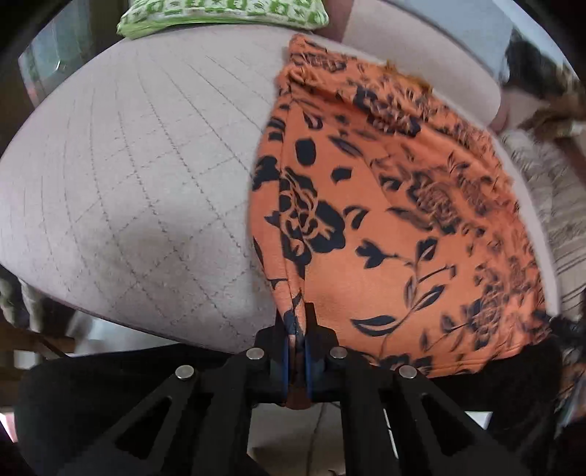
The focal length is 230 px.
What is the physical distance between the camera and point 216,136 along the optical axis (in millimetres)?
179

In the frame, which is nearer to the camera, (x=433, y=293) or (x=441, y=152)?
(x=433, y=293)

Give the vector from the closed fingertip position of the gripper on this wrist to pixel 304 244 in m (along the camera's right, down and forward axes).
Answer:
(0.007, -0.039, 0.006)

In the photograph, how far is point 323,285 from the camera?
131mm

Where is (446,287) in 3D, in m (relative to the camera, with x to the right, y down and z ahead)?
(0.123, 0.029, 0.149)

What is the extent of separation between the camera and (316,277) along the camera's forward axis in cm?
13.1

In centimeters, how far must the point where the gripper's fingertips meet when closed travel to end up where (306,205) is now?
6.8

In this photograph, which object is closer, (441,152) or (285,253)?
(285,253)

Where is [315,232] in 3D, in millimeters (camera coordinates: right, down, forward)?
(14, -12, 142)

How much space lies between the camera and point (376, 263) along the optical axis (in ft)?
0.466

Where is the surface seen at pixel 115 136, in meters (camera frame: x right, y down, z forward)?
(-0.181, -0.117, 0.154)

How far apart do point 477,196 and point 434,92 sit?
494 mm

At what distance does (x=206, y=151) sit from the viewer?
170mm

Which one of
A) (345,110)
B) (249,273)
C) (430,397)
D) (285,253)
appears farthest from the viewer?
(345,110)

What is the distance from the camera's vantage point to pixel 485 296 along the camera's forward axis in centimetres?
15.3

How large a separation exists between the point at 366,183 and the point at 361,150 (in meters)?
0.041

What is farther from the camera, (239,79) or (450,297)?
(239,79)

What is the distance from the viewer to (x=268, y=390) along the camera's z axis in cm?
6.5

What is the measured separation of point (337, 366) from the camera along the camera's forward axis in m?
0.069

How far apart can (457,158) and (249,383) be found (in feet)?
1.112

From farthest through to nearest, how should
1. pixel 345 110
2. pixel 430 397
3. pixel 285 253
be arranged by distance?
pixel 345 110
pixel 285 253
pixel 430 397

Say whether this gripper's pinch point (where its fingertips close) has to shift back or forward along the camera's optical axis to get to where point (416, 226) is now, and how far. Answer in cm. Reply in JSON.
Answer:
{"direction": "forward", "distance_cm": 3.6}

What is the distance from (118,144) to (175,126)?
6.2cm

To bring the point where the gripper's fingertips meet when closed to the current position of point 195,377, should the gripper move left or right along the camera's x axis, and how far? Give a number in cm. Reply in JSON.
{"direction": "left", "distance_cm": 3.4}

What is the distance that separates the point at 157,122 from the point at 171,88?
0.077 meters

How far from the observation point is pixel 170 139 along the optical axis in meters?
0.167

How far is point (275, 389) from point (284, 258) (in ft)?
0.210
